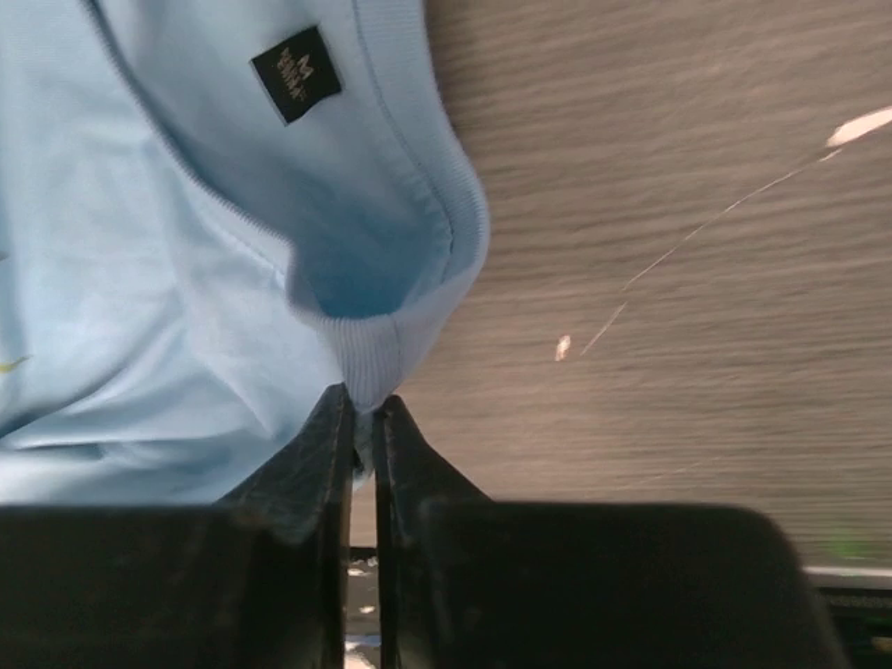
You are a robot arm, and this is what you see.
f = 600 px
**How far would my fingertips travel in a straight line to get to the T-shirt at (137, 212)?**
The T-shirt at (137, 212) is 85 mm away.

